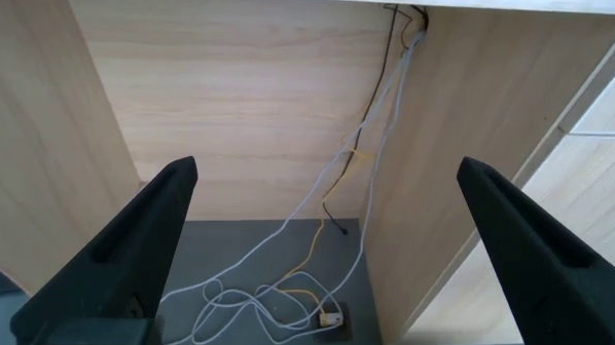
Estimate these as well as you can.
Query: At what distance from the camera does pixel <300, 226> appear in cm?
Result: The depth of pixel <300, 226> is 118.5 centimetres.
Query: Give me the range from the camera to pixel <431, 283>. Use cm.
Result: Relative to the camera, pixel <431, 283> sits at a depth of 70.0 centimetres.
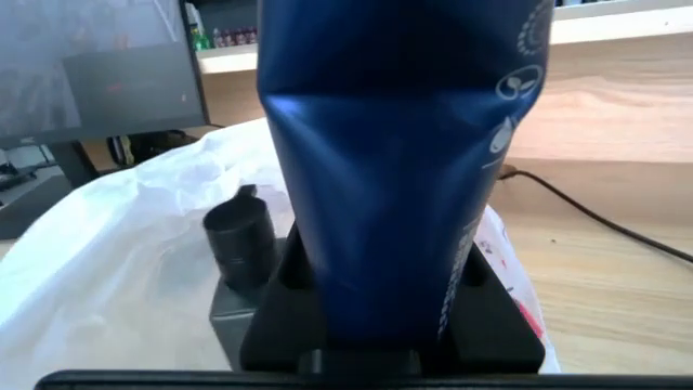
Query: At what distance from the camera does pixel <133, 87> appear in cm?
Result: The depth of pixel <133, 87> is 44.2 centimetres.
Query: Give me the range from the camera to pixel <183, 308>. Use cm.
Result: Relative to the camera, pixel <183, 308> sits at a depth of 25.4 centimetres.
